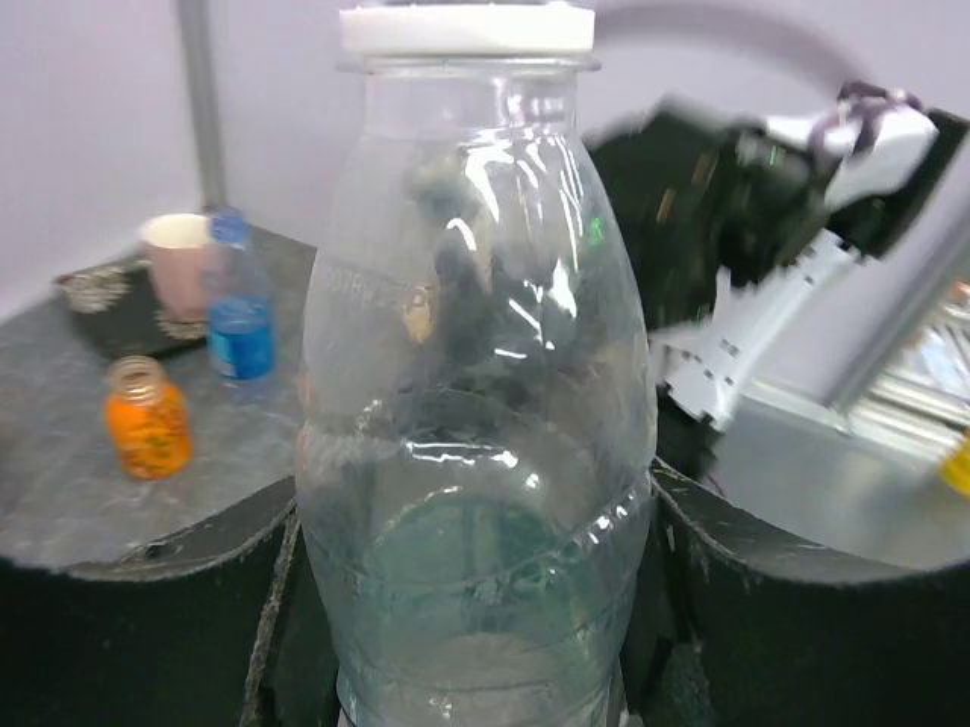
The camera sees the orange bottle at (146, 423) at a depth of 51.6 centimetres.
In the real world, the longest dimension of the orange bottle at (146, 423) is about 11.9 centimetres.
